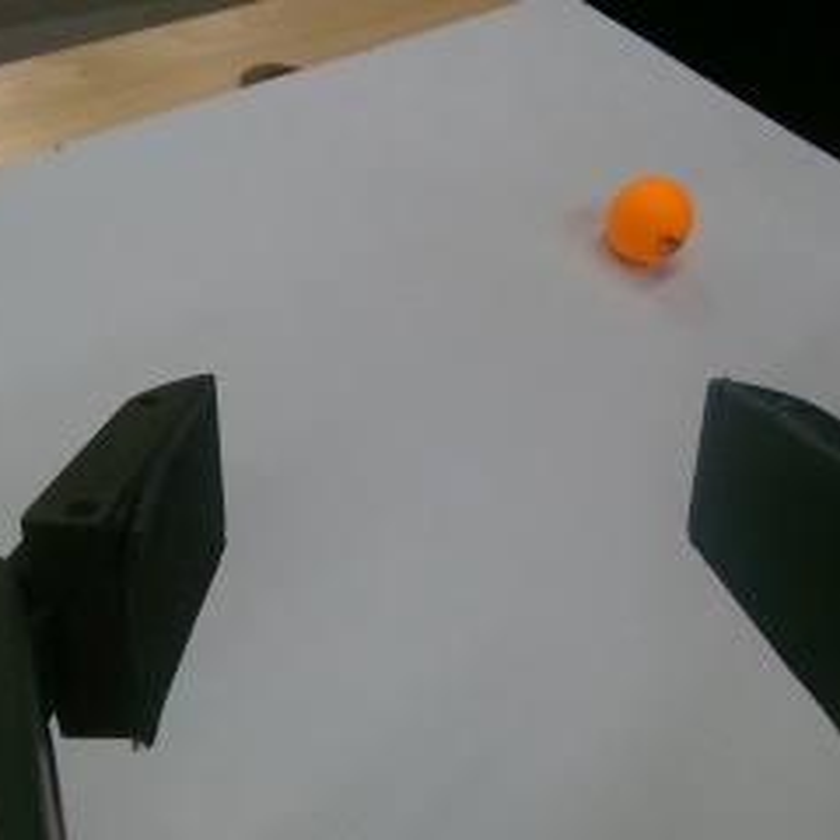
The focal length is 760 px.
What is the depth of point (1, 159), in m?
0.370
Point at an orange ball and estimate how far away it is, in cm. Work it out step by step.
Location: (652, 218)
Edges: (649, 176), (649, 264)
Span in the image = 264 - 176 = 88 px
True span ≈ 4.1 cm
Distance from the camera = focal length · true span / span in the image = 760 · 4.1 / 88 = 35.4 cm
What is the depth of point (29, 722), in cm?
5.2
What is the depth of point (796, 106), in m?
0.568
